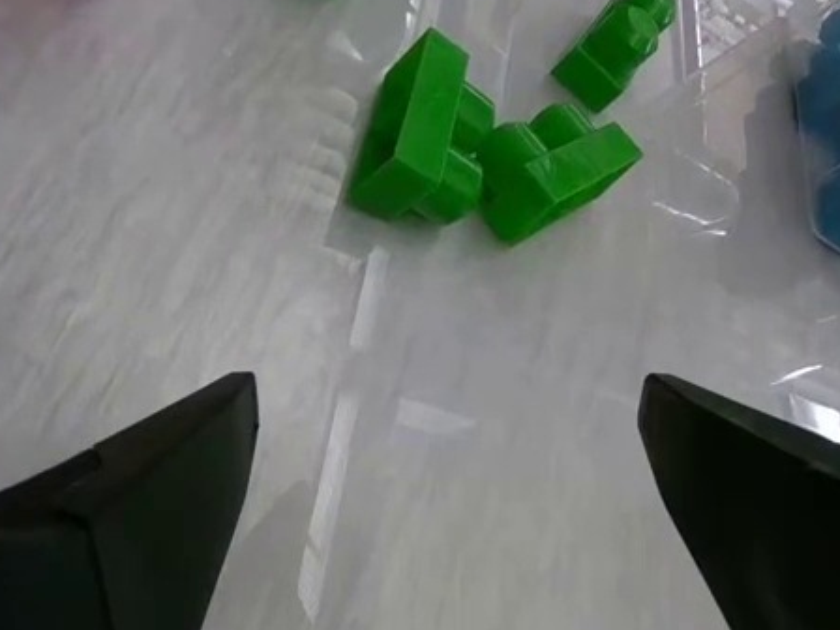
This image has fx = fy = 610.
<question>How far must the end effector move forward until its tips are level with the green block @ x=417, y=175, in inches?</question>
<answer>3.9 inches</answer>
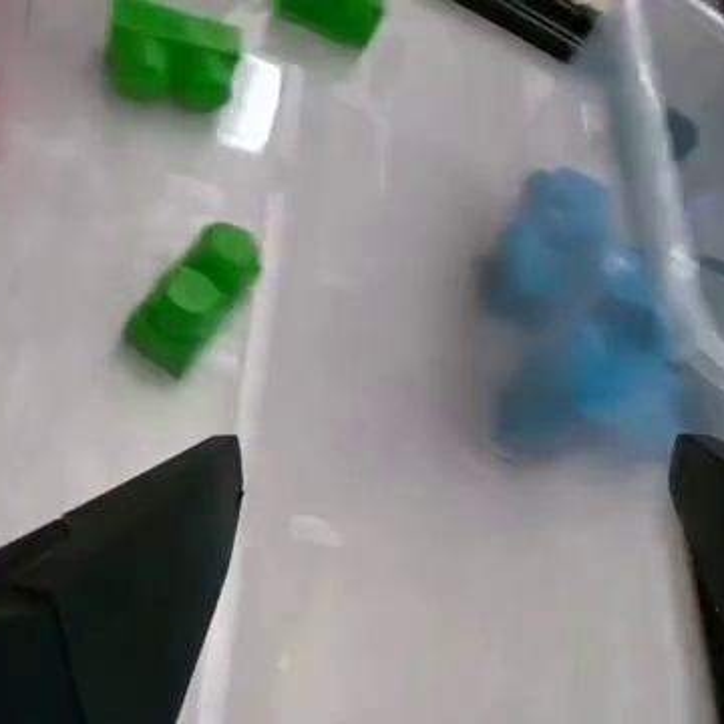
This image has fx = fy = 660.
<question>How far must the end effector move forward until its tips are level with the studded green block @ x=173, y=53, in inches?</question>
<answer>10.2 inches</answer>
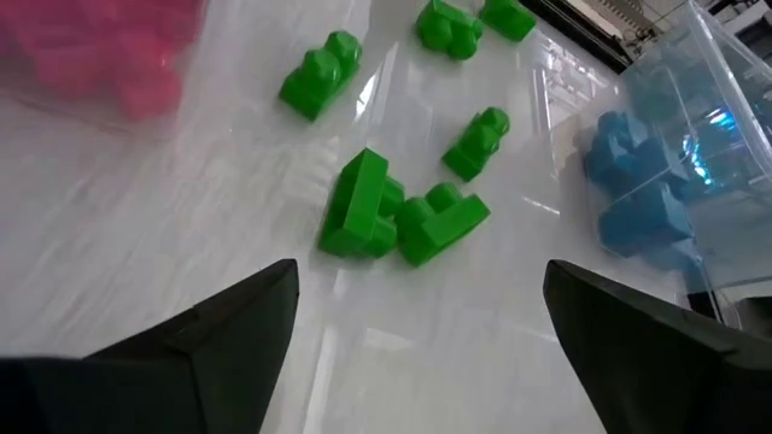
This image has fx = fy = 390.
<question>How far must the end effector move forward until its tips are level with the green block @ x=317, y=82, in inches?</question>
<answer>7.0 inches</answer>
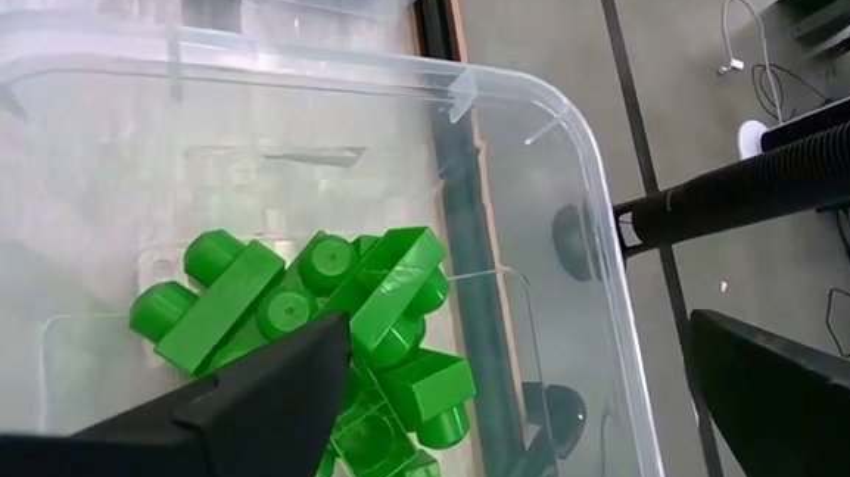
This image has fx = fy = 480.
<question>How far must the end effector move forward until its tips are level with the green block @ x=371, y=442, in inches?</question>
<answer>3.4 inches</answer>
